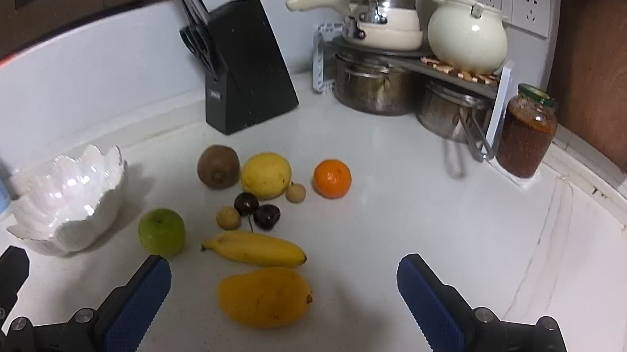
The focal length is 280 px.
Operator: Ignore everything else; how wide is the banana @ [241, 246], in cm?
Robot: 3.0 centimeters.
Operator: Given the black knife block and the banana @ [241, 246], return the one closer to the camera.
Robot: The banana.
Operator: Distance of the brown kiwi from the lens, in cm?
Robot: 33.2 centimeters.
